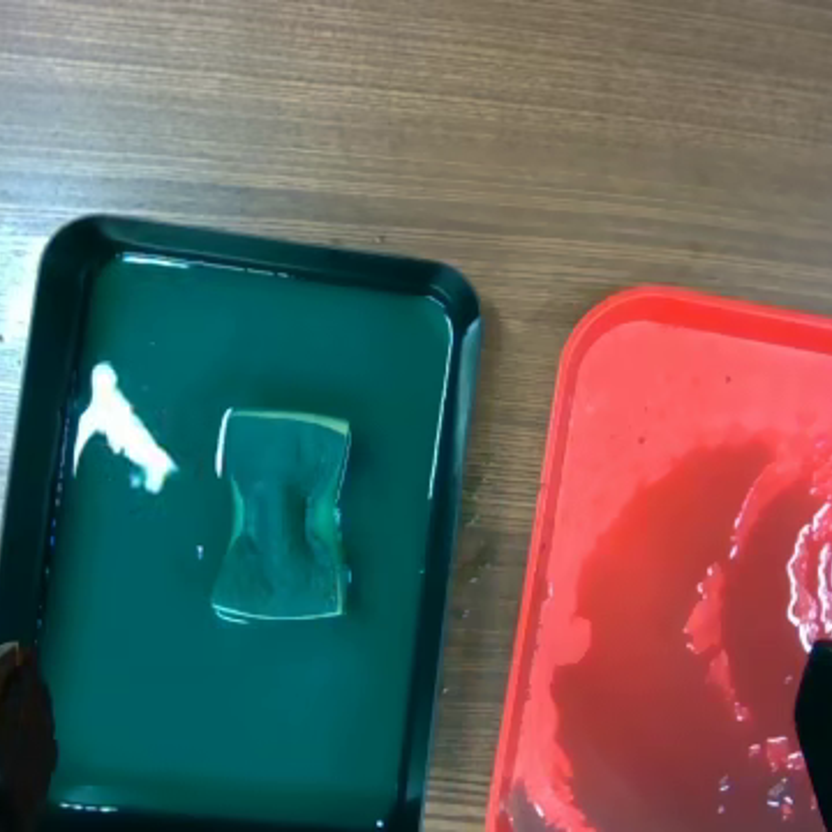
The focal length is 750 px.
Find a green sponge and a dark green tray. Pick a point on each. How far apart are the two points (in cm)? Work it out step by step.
Green sponge: pixel (283, 449), depth ~ 32.7 cm
Dark green tray: pixel (253, 280), depth ~ 35.2 cm
Difference in the image plane ~ 8.0 cm
Depth difference = 35.2 - 32.7 = 2.5 cm
Total distance = sqrt(difference in the image plane**2 + depth difference**2) = sqrt(8.0**2 + 2.5**2) = 8.4 cm
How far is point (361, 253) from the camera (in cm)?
34.6
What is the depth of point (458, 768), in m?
0.358
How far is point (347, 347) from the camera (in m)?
0.355
